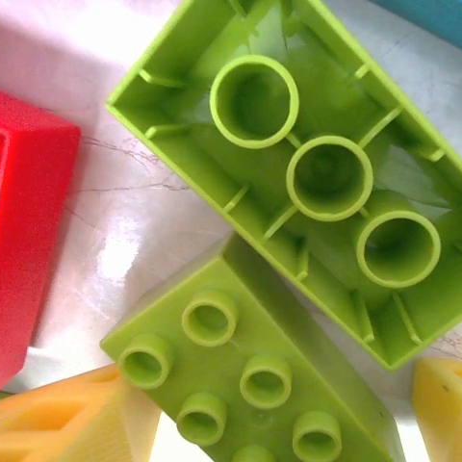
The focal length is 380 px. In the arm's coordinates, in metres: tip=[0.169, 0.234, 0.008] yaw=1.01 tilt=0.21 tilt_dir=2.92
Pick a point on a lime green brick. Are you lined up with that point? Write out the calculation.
Lime green brick: pixel (223, 348)
Going straight down, the gripper lands at: (286, 375)
Offset right in the image ≈ -0.009 m
Offset up in the image ≈ 0.022 m
Image right, in the arm's axes = (cos(yaw), sin(yaw)) = (cos(1.01), sin(1.01)) = (0.532, 0.847)
Image up, in the arm's axes = (-sin(yaw), cos(yaw)) = (-0.847, 0.532)
Move = offset right × image right + offset up × image up = -0.009 × (0.532, 0.847) + 0.022 × (-0.847, 0.532) = (-0.023, 0.004) m
Target = tip + move = (0.169, 0.234) + (-0.023, 0.004) = (0.146, 0.238) m
Length of the move = √((-0.023)² + 0.004²) = 0.023 m
Lined up (within 0.02 m)? 0.023 ≥ 0.02, so no
